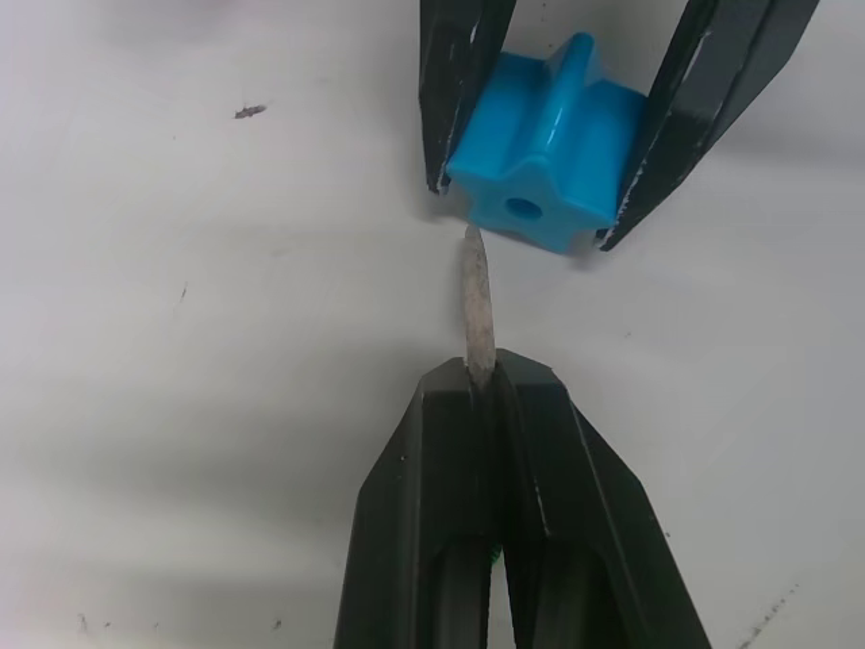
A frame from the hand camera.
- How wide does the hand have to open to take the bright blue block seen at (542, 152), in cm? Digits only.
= 3.0
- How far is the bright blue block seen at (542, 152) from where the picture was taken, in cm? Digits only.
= 9.0
